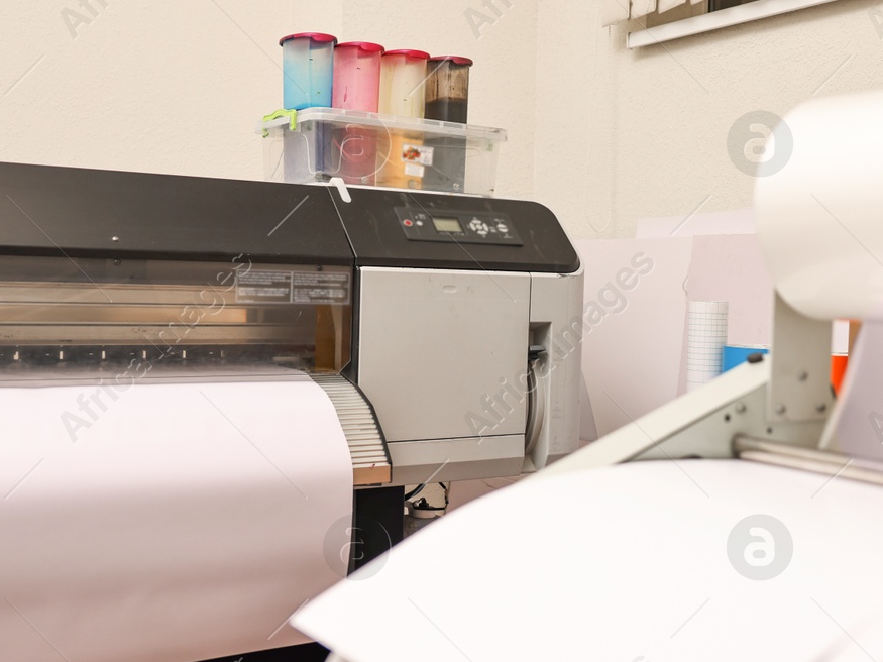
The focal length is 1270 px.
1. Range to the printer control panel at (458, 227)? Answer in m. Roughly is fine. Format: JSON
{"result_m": 1.5}
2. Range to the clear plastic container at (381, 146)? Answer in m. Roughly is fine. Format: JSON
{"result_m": 1.7}
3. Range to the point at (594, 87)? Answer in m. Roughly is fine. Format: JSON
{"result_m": 2.2}
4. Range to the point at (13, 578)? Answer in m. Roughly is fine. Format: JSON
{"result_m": 1.1}
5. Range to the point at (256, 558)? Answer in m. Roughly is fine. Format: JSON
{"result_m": 1.2}
